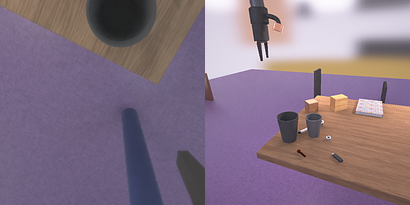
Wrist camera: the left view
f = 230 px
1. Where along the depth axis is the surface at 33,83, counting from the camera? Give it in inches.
Looks like 46.2 in.
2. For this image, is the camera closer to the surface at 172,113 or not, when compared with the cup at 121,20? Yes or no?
No.
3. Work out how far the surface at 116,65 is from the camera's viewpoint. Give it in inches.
The surface at 116,65 sits about 44.4 in away.
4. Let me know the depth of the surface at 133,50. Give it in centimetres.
The surface at 133,50 sits about 40.6 cm away.
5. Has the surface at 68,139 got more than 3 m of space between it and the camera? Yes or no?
No.
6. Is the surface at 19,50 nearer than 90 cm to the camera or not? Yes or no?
No.
